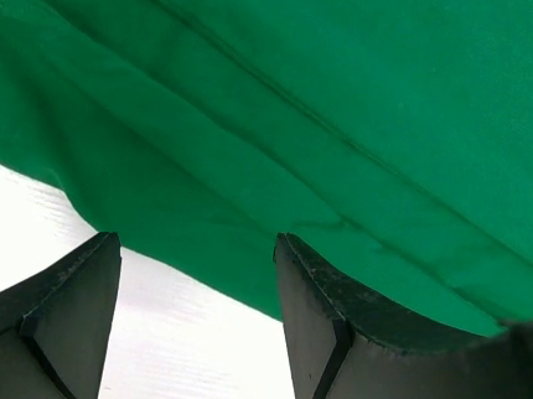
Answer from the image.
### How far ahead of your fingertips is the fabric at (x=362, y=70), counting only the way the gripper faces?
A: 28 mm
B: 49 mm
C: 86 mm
C

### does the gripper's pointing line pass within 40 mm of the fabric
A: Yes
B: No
B

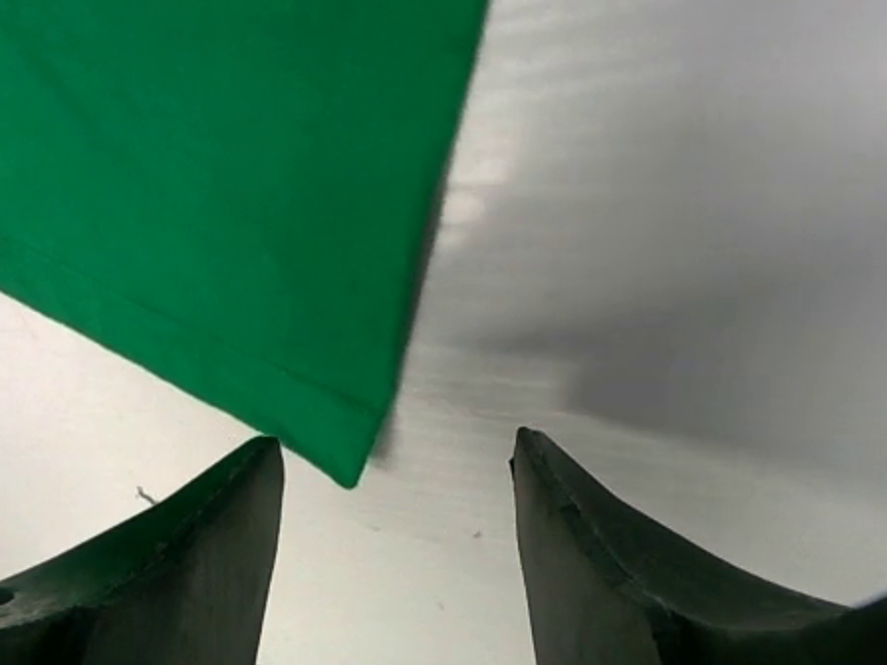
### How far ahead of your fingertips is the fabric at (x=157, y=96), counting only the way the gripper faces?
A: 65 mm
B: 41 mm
A

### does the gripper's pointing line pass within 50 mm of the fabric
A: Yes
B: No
B

